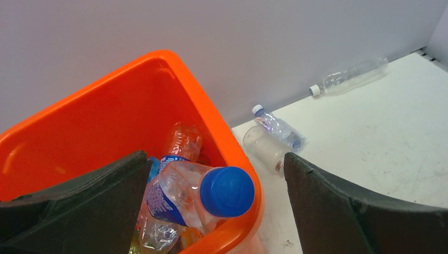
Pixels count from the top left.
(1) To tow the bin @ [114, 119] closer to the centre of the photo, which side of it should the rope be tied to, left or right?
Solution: right
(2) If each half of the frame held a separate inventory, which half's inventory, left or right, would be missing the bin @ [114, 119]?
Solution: right
